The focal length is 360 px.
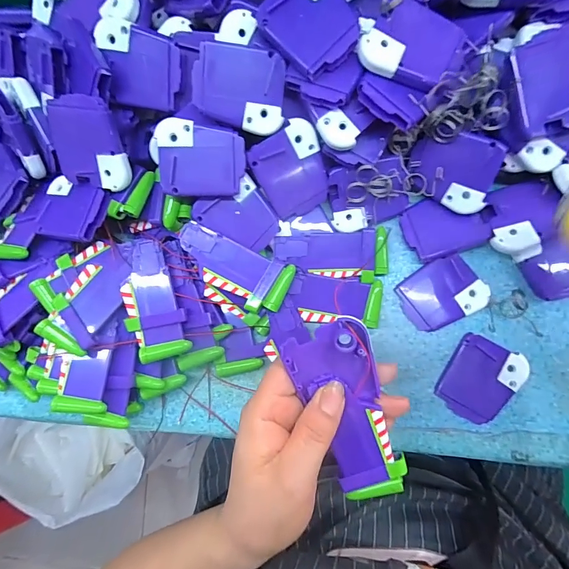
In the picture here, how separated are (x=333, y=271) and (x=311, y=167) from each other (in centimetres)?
8.2

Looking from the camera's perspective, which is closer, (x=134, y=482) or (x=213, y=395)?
(x=213, y=395)

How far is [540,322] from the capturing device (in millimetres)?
279

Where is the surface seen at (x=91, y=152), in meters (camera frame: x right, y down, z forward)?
(-0.139, -0.095, 0.260)

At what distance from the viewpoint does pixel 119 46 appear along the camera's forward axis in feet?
0.811

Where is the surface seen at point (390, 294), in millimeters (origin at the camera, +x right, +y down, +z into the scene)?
(87, 8, 296)

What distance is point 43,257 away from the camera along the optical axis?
292 millimetres

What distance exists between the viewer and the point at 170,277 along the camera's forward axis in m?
0.282

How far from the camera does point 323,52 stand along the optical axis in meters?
0.229

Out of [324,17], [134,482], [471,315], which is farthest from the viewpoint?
[134,482]

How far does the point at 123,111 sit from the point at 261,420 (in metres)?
0.242

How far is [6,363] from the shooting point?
29.8cm

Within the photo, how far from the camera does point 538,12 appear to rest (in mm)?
235

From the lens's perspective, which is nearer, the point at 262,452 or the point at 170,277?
the point at 262,452

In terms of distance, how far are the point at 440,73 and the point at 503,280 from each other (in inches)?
6.35

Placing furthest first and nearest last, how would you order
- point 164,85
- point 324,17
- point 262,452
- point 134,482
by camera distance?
point 134,482, point 164,85, point 324,17, point 262,452

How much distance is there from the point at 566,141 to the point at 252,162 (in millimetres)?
216

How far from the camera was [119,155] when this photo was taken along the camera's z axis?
259 mm

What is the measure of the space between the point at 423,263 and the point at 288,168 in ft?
0.433

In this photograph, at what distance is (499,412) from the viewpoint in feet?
0.911

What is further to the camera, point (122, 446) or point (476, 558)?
point (122, 446)

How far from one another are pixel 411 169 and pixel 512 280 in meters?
0.119

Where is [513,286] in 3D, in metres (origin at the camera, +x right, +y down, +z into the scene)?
(0.180, 0.002, 0.283)
